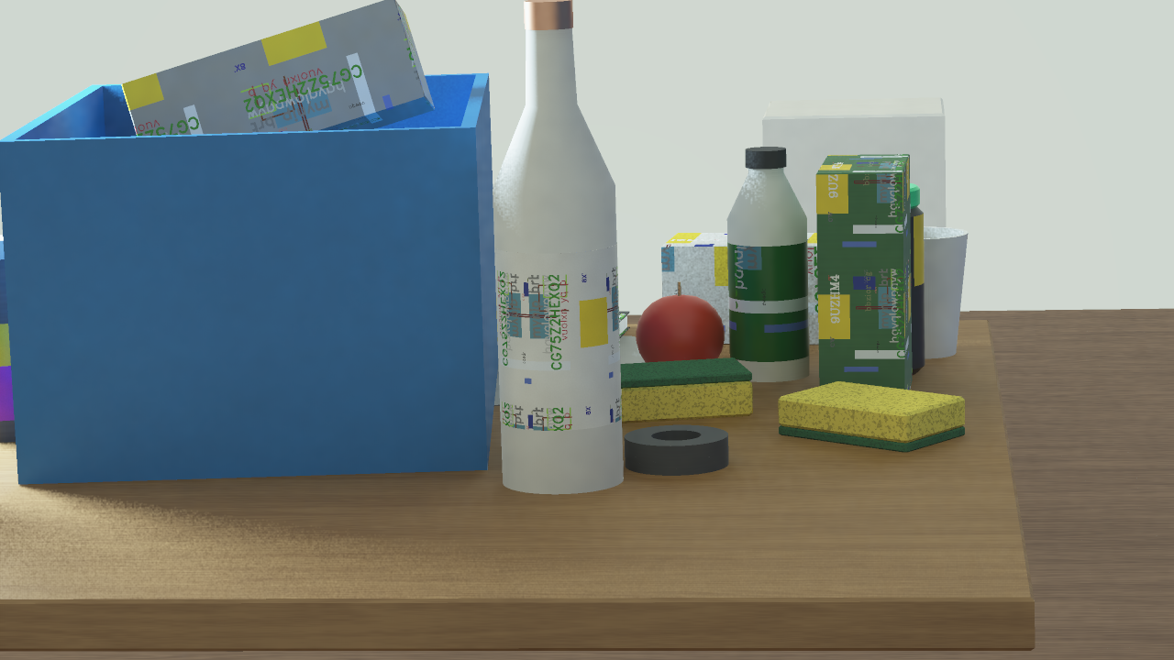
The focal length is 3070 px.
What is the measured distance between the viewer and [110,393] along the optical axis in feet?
6.402

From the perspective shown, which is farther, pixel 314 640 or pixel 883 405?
pixel 883 405

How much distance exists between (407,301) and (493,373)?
0.260 m

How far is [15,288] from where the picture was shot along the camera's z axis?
1939 mm

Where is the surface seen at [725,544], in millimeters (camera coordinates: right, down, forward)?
(79, 123, 1749)

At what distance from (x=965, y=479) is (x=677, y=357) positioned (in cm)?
38.2

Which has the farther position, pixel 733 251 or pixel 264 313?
pixel 733 251

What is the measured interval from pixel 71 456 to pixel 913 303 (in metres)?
0.635

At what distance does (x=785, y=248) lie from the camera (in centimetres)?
222.0

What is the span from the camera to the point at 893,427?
6.506 feet

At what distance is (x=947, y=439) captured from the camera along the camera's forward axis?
2014mm

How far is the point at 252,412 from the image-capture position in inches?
76.95

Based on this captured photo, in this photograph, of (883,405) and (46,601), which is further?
(883,405)

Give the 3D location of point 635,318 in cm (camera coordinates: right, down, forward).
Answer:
(10.6, -2.5, 676.2)

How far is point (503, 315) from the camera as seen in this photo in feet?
6.204

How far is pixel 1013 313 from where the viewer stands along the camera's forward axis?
667.6 cm

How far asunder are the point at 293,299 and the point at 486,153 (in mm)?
282

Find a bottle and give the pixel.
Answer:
(557, 281)
